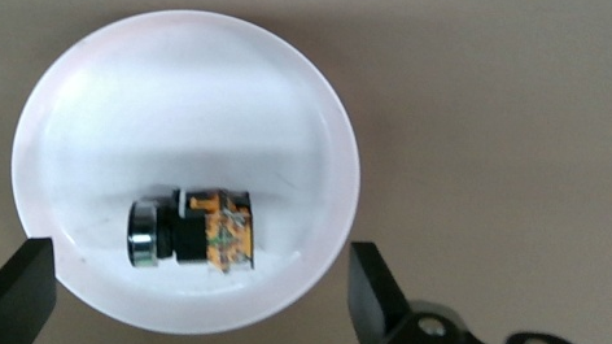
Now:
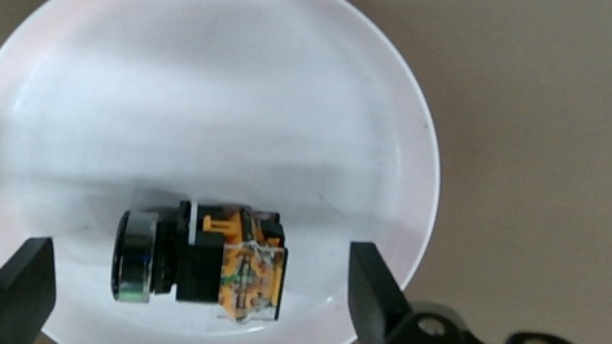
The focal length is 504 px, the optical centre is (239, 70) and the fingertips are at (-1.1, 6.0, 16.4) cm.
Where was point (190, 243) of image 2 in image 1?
[181, 217]
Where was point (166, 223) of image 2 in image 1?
[163, 208]
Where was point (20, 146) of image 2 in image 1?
[51, 162]
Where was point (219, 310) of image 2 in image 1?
[209, 265]
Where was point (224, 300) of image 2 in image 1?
[212, 257]
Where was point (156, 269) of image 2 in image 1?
[159, 240]
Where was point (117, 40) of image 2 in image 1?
[113, 79]
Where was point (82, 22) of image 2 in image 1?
[86, 69]
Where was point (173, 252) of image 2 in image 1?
[169, 225]
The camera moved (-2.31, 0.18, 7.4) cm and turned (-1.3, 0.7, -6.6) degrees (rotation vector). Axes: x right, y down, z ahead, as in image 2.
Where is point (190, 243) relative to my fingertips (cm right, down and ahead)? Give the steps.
Same point in image 1: (181, 217)
Lens distortion: small
Without the rotation = (181, 217) rotated by (1.3, -0.7, 6.6) degrees = (159, 197)
Disparity in y = 197 - 243 = -46 px
Pixels from centre = 197 - 70 = 127 px
Depth = (focal length * move down - pixels from centre * move ahead) / disparity = (504 * 0.18 - 127 * 7.4) / (-46) = (90.72 - 939.8) / (-46) = -849.08 / (-46) = 18.5 cm
Right of the camera = (x - centre x) * depth / focal length = (190 - 239) * 18.5 / 504 = -1.8 cm
Down from the camera = (y - centre y) * depth / focal length = (243 - 70) * 18.5 / 504 = 6.4 cm
Offset = (right, down, depth) - fingertips = (-1.8, 6.4, 18.5) - (-1.1, 6.0, 16.4) = (-0.7, 0.4, 2.1) cm
Between the fingers? no
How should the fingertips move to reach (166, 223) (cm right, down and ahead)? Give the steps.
Same point in image 1: (163, 208)
Lens distortion: small
Without the rotation = (163, 208) rotated by (1.3, -0.7, 6.6) degrees = (142, 186)
Disparity in y = 186 - 223 = -37 px
Pixels from centre = 186 - 70 = 116 px
Depth = (focal length * move down - pixels from centre * move ahead) / disparity = (504 * 0.18 - 116 * 7.4) / (-37) = (90.72 - 858.4) / (-37) = -767.68 / (-37) = 20.7 cm
Right of the camera = (x - centre x) * depth / focal length = (166 - 239) * 20.7 / 504 = -3.0 cm
Down from the camera = (y - centre y) * depth / focal length = (223 - 70) * 20.7 / 504 = 6.3 cm
Offset = (right, down, depth) - fingertips = (-3.0, 6.3, 20.7) - (-1.1, 6.0, 16.4) = (-1.9, 0.3, 4.3) cm
Between the fingers? no
